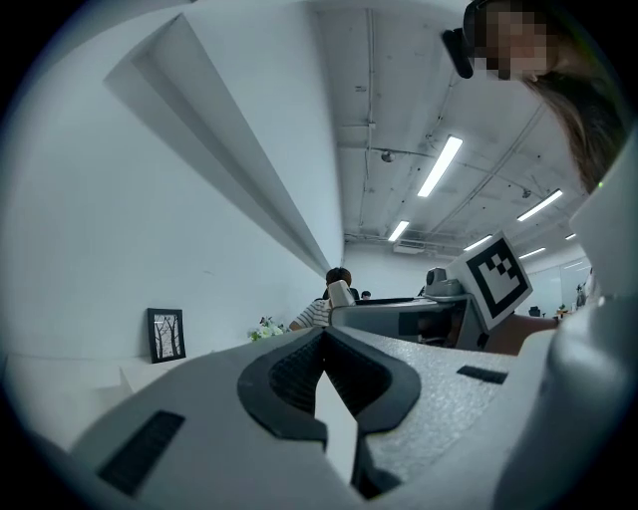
closer to viewer pixel (270, 305) vs pixel (335, 143): Pixel (270, 305)
pixel (197, 341) ↔ pixel (334, 233) distance: 7 ft
pixel (403, 171) camera distance: 7 ft
depth at pixel (334, 233): 8 ft
distance camera to pixel (334, 224): 8 ft
farther of pixel (405, 217) and pixel (197, 341): Pixel (405, 217)
